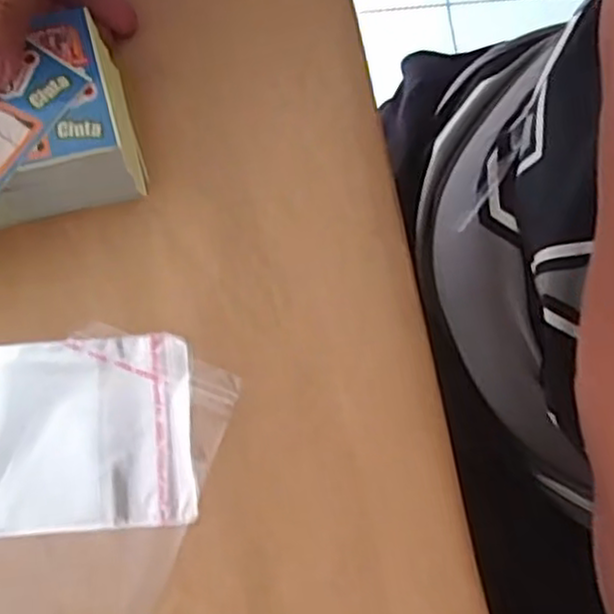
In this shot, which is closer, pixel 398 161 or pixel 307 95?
pixel 307 95

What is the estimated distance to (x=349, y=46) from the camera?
300 mm

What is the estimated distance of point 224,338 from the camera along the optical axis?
0.847 ft

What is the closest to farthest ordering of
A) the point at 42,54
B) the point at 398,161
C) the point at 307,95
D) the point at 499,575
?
the point at 42,54
the point at 307,95
the point at 499,575
the point at 398,161

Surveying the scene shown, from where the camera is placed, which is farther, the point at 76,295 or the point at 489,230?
the point at 489,230

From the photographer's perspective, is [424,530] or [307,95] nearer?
[424,530]

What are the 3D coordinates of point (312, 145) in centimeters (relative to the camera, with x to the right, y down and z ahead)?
(0.1, -6.5, 28.5)

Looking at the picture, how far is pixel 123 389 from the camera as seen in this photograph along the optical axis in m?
0.250

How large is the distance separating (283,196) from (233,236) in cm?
2.6

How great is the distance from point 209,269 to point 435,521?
12.6 cm

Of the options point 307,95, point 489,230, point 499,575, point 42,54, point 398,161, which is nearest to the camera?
point 42,54

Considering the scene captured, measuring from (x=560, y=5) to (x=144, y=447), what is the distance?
148.6cm

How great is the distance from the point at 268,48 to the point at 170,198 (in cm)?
8.0

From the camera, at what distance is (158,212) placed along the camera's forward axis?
0.272m

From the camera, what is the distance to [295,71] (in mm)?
295

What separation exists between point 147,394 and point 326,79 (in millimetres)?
151

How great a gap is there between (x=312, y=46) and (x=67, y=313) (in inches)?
6.04

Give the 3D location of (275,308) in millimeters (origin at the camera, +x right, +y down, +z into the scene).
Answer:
(-13, 1, 265)

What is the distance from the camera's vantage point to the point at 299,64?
0.296 metres

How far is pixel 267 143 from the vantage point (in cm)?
28.5

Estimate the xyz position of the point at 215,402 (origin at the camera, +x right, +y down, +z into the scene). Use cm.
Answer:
(-3.4, 3.5, 24.8)

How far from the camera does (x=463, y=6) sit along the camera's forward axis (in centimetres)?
143.4

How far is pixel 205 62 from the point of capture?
11.62 inches
